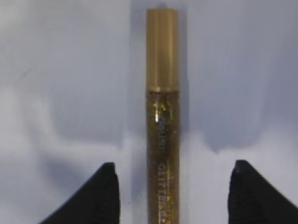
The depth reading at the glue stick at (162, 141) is 13.6 cm.
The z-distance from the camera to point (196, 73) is 13.8 cm.
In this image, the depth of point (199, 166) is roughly 14.9 cm.
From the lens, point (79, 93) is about 15.0 cm away.
